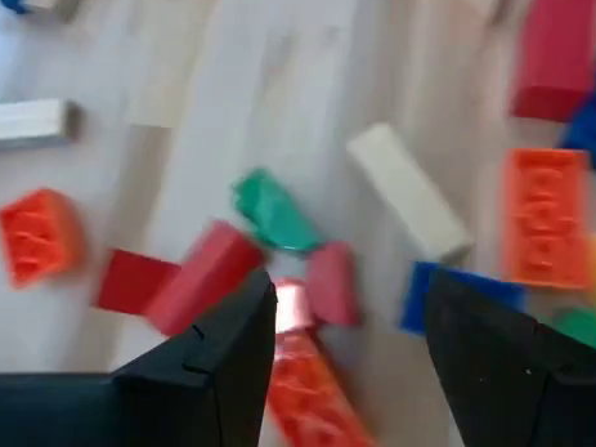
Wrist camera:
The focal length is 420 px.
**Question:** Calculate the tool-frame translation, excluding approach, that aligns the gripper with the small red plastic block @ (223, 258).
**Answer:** Left 2.0 inches, down 1.2 inches.

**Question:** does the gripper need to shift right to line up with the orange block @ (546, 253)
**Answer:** Yes.

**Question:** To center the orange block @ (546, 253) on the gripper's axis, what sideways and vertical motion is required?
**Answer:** Right 3.7 inches, down 0.8 inches.

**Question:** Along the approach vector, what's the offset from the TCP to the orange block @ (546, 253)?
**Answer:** 2.7 inches.

